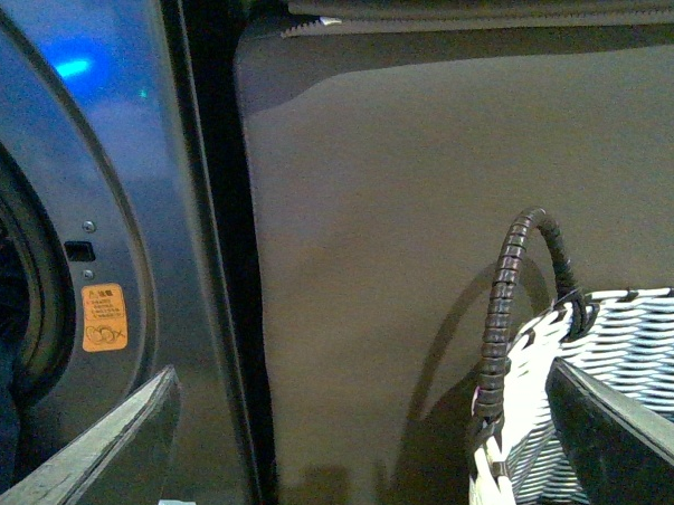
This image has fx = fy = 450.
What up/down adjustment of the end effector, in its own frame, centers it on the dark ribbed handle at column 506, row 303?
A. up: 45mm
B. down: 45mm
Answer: B
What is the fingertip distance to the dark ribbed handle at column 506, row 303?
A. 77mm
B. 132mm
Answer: B
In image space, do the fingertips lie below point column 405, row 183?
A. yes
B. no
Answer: A
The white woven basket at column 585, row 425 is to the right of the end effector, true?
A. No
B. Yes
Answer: B
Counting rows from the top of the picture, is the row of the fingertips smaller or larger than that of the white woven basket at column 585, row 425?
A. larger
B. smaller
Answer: B
